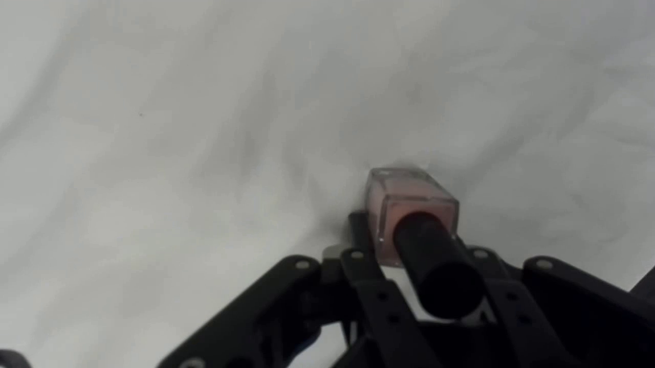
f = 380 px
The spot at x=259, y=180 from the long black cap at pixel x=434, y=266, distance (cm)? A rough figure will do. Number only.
9
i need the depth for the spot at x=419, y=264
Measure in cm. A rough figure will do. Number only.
11
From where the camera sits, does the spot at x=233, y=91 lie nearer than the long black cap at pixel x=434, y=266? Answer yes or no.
No.
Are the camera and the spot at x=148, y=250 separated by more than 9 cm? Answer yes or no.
Yes.
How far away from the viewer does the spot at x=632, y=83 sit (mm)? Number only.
160
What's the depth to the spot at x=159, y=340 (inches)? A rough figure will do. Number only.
8
